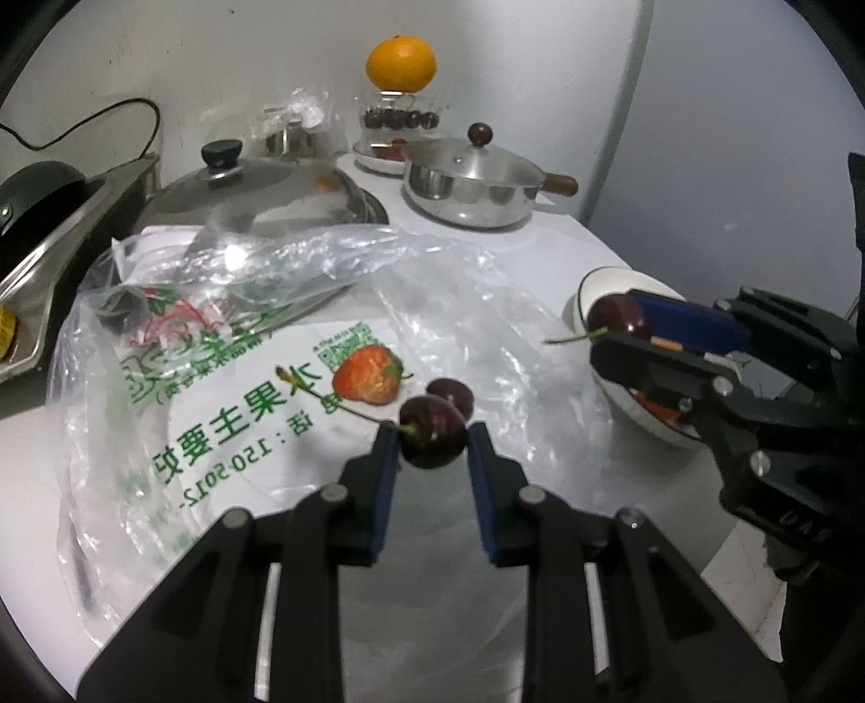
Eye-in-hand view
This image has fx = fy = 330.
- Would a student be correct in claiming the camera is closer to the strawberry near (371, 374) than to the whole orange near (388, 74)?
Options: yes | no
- yes
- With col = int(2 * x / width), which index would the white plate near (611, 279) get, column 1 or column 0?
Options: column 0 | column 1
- column 1
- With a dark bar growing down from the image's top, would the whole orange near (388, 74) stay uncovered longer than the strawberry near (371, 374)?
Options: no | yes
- no
